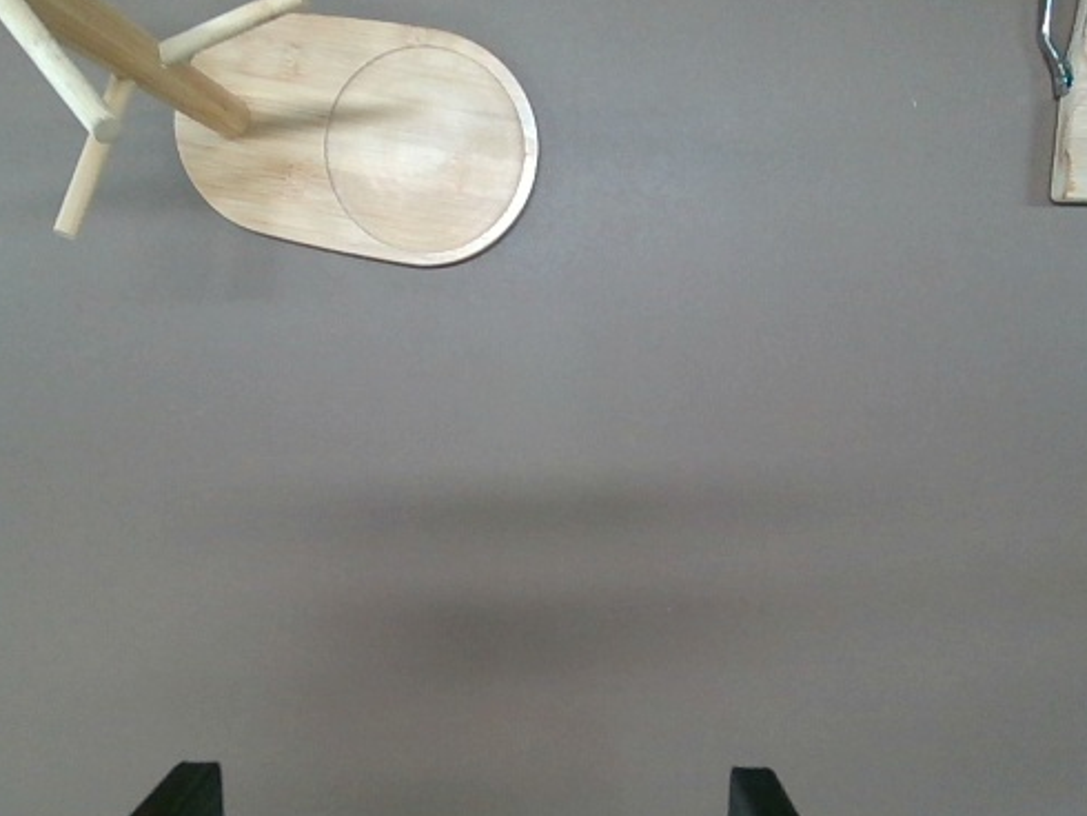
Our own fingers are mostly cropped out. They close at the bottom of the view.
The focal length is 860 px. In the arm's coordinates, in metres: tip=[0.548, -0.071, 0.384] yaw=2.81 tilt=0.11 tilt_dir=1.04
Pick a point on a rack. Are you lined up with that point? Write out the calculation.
Rack: pixel (369, 136)
Going straight down, the gripper lands at: (530, 436)
Gap right in the picture: about -0.093 m
Gap up in the picture: about 0.184 m
Picture right, in the arm's axes = (cos(yaw), sin(yaw)) = (cos(2.81), sin(2.81)) = (-0.946, 0.326)
Picture up, in the arm's axes = (-sin(yaw), cos(yaw)) = (-0.326, -0.946)
Move = gap right * picture right + gap up * picture up = -0.093 * (-0.946, 0.326) + 0.184 * (-0.326, -0.946) = (0.028, -0.204) m
Target = tip + move = (0.548, -0.071) + (0.028, -0.204) = (0.576, -0.275) m
Distance to move = sqrt(0.028^2 + (-0.204)^2) = 0.206 m
Lined up (within 0.02 m)? 0.206 >= 0.02, so no
